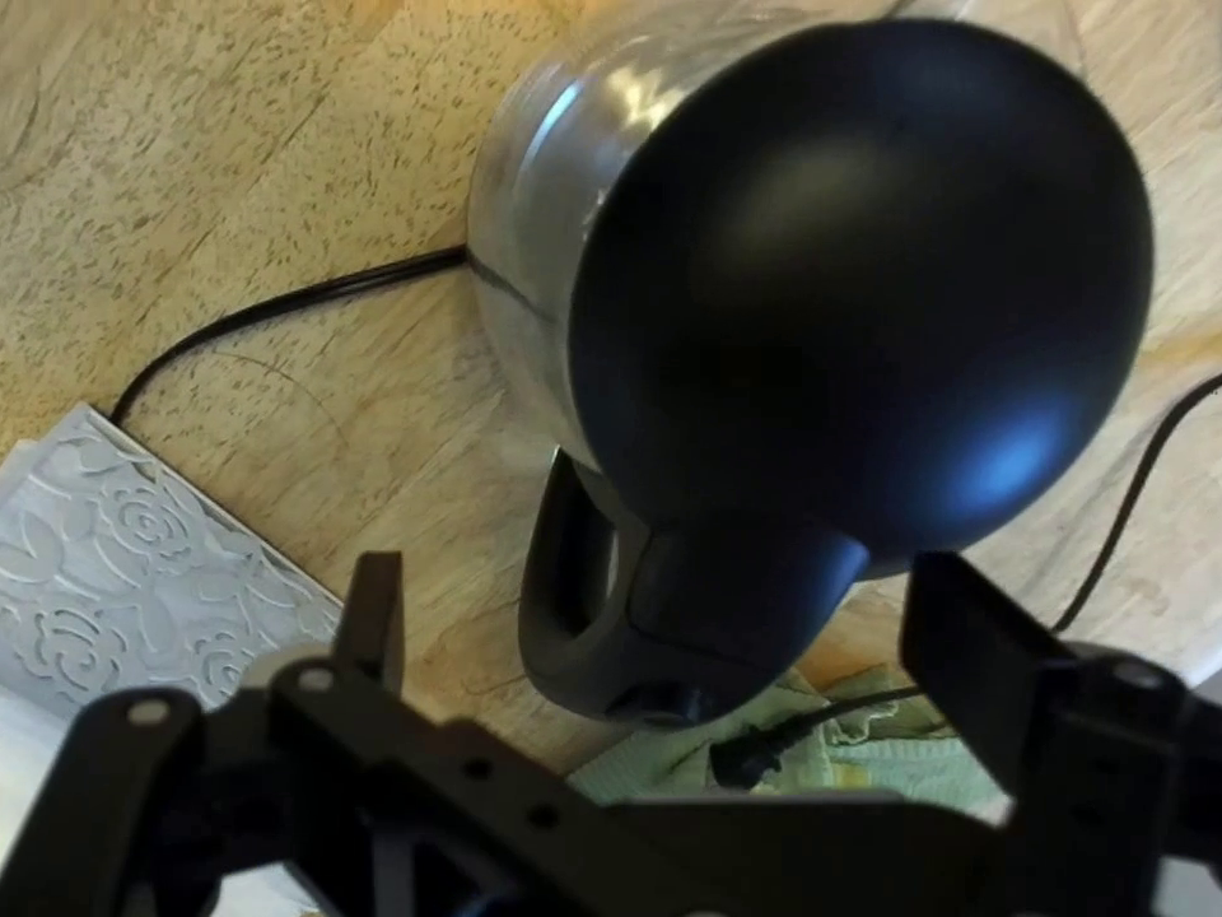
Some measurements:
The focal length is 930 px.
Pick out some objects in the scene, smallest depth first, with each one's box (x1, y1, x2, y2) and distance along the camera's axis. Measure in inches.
1. black glass electric kettle: [470, 0, 1153, 723]; 6.8 in
2. black power cord: [107, 245, 467, 425]; 14.5 in
3. green cloth: [569, 667, 1001, 811]; 17.1 in

